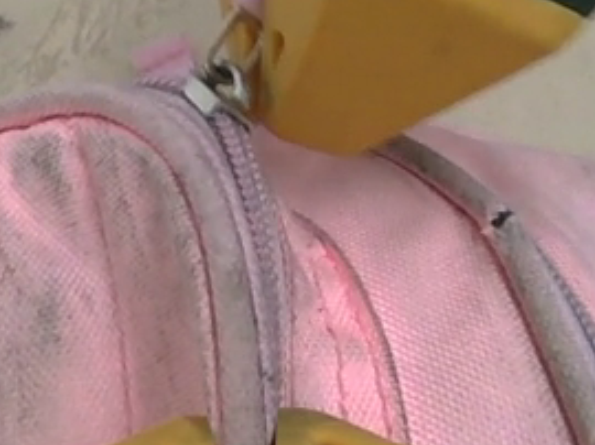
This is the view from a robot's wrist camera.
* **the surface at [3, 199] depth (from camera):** 118 millimeters
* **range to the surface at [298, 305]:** 116 millimeters
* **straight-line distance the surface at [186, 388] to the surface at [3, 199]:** 40 millimeters
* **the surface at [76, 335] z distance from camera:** 111 millimeters
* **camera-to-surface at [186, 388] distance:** 101 millimeters
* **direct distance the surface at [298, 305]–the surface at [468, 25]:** 42 millimeters
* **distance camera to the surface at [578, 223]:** 144 millimeters
